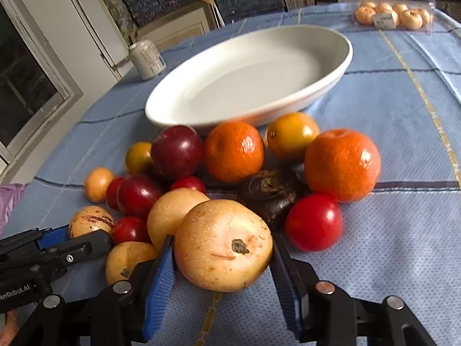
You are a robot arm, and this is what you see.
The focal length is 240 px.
Moving the small red tomato at (313, 227) away from the photo's centre by pushing: which side is the pusher on, left or right? left
A sideways reach starts at the dark fruit at (177, 150) and ends at the small red tomato at (313, 227). Which image direction is that, left or right? right
